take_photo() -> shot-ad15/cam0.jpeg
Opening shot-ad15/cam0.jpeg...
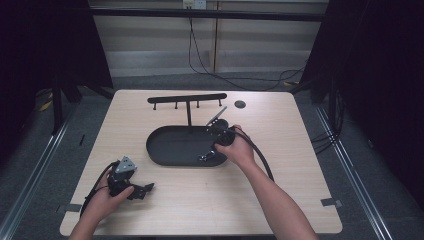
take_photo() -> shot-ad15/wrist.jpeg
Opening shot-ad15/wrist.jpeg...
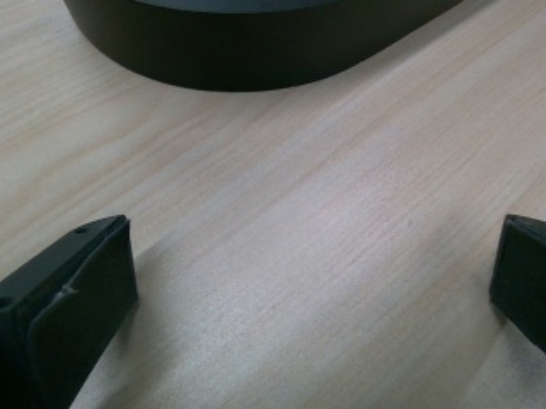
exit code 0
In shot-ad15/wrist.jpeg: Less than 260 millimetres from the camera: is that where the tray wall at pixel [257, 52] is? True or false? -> true
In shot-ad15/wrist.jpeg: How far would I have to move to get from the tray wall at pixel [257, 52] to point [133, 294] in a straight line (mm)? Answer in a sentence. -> The Euclidean distance from the tray wall at pixel [257, 52] to point [133, 294] measures 80 millimetres.
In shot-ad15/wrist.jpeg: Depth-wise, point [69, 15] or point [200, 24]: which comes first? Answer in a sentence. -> The nearer to the camera, of point [69, 15] and point [200, 24], is point [200, 24].
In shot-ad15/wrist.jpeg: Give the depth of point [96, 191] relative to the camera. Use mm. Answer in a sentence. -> The depth of point [96, 191] is 113 millimetres.
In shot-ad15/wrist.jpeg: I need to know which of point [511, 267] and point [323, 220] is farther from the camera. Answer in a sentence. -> For point [511, 267] versus point [323, 220], the deeper object is point [323, 220].
